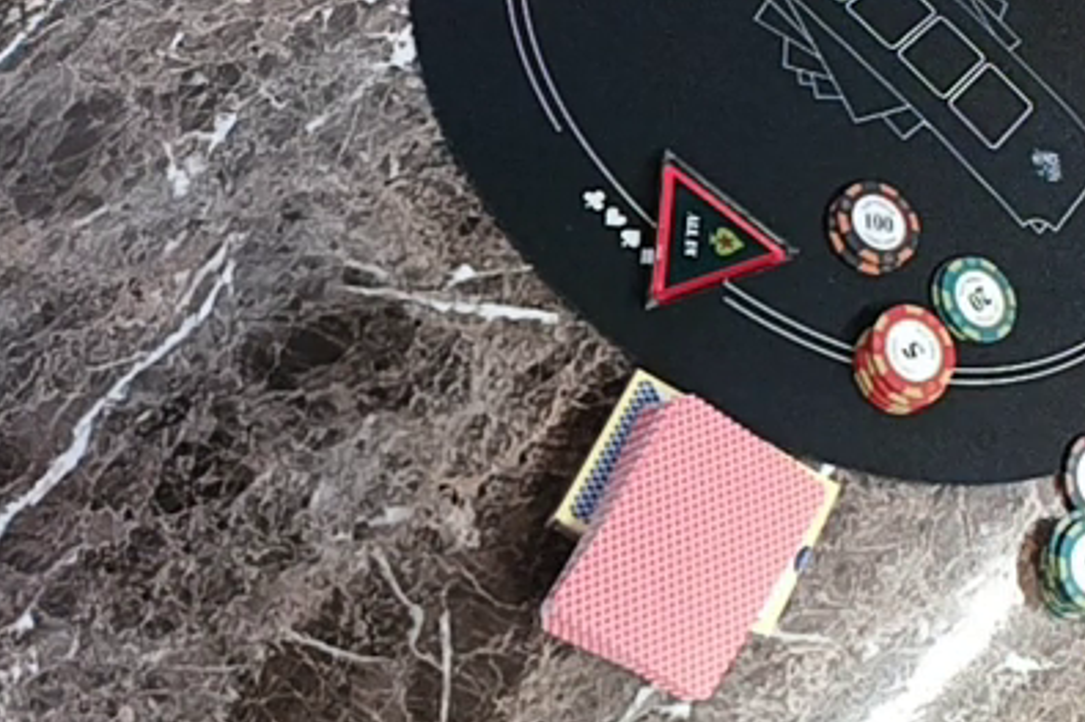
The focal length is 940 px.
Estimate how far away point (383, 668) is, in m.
0.325
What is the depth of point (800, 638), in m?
0.336
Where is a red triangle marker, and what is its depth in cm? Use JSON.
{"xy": [715, 242], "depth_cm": 38.0}
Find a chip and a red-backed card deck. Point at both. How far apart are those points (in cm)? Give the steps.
Chip: at (874, 226), depth ~ 38.4 cm
Red-backed card deck: at (710, 509), depth ~ 31.4 cm
Offset across the image ~ 14.1 cm
Depth offset = 38.4 - 31.4 = 7.0 cm
Total distance = sqrt(offset across the image**2 + depth offset**2) = sqrt(14.1**2 + 7.0**2) = 15.7 cm
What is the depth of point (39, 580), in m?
0.325
